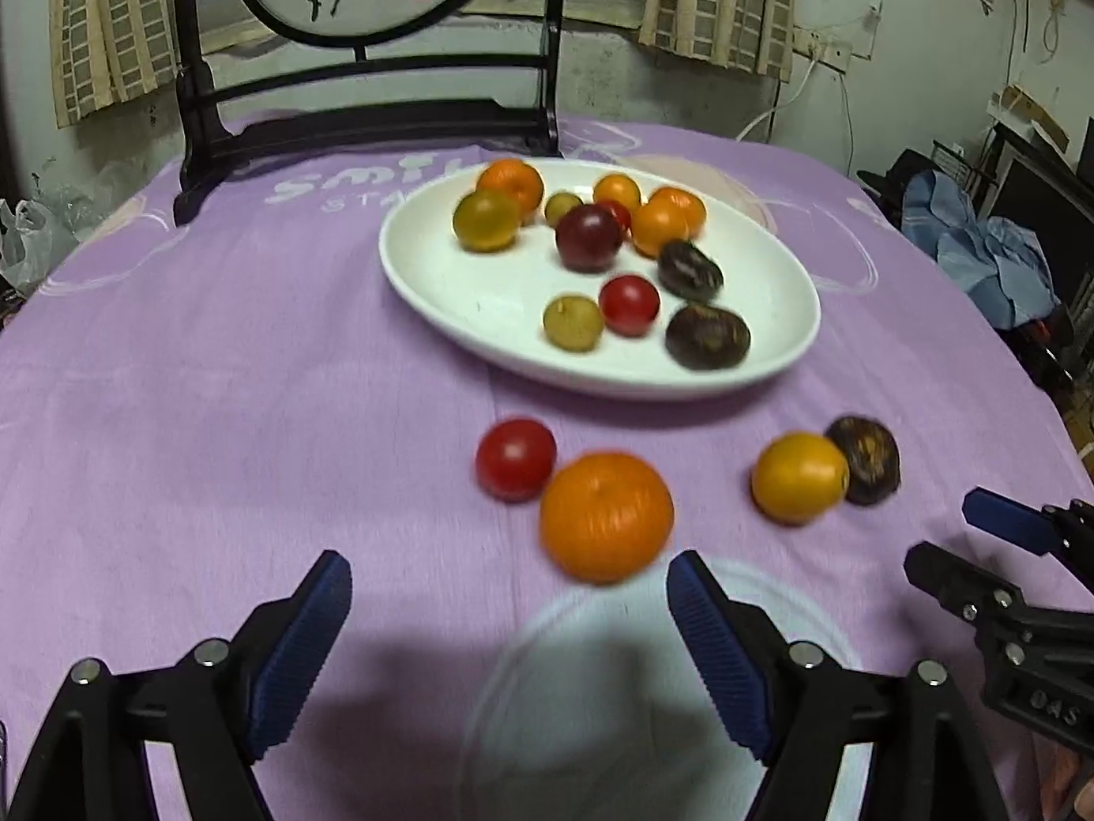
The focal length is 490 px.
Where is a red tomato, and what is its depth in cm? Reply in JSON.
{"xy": [517, 450], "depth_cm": 16.8}
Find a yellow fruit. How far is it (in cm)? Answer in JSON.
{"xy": [803, 471], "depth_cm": 15.9}
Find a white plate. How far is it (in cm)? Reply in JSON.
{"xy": [487, 303], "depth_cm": 25.1}
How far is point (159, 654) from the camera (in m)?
0.13
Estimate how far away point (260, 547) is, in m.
0.16
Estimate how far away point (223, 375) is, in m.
0.21
